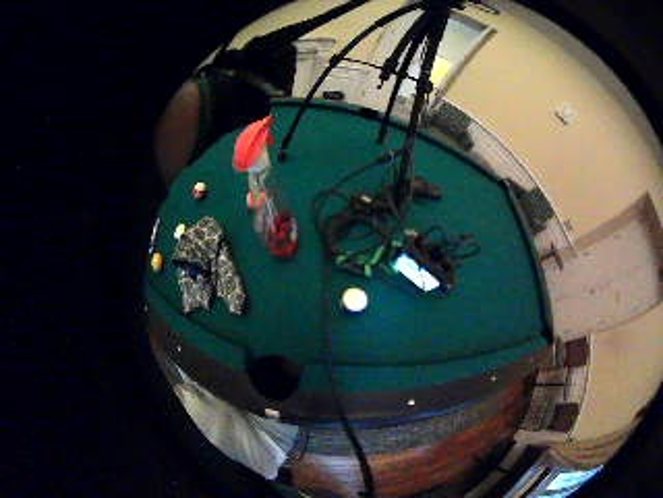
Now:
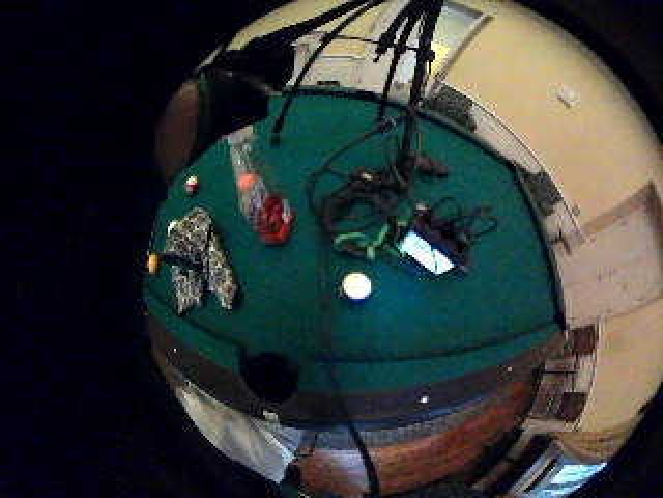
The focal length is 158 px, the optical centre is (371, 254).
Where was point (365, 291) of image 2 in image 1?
[362, 304]
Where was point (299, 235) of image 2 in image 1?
[304, 251]
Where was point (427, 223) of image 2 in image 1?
[417, 247]
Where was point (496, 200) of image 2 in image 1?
[487, 219]
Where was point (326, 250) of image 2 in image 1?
[328, 266]
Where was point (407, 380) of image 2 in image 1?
[396, 384]
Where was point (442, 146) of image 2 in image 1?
[438, 168]
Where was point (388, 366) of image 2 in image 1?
[380, 370]
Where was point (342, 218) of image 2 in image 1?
[343, 237]
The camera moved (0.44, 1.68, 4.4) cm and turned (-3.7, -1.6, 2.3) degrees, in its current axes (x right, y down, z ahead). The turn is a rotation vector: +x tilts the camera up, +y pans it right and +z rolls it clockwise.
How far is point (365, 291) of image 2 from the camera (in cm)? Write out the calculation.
Match in image 1: (362, 304)
Lens distortion: small
Without the rotation = (362, 304) rotated by (3.7, 1.6, -2.3) degrees = (368, 293)
Parallax in x = 368 - 365 = 3 px, too small to triangulate
Estimated depth ≈ 25.5 cm
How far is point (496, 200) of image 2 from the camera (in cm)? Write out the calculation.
Match in image 1: (487, 219)
Lens distortion: too large to triangulate
Estimated depth ≈ 51.6 cm
